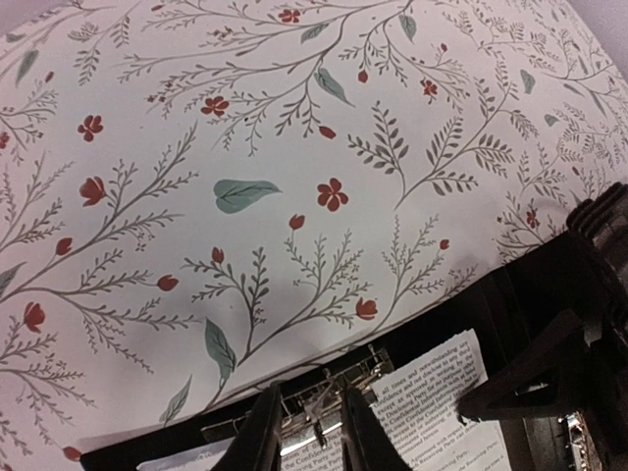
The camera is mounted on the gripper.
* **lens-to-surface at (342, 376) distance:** 14.4 cm
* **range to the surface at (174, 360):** 14.0 cm
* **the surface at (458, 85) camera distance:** 20.9 cm
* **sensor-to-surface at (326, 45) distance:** 19.5 cm
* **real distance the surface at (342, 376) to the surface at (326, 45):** 19.4 cm
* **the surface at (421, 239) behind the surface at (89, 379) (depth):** 4.6 cm
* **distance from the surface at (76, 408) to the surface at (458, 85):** 30.8 cm
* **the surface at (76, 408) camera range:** 12.3 cm
